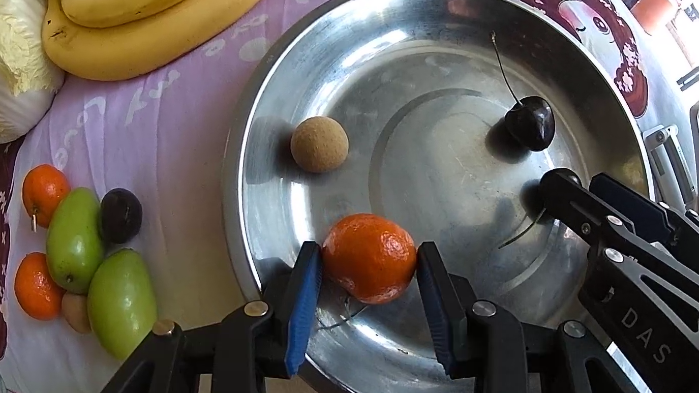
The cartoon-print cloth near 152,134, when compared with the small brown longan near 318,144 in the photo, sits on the left.
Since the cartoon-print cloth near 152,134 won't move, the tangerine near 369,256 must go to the left in the image to meet it.
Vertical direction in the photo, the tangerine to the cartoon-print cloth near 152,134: up.
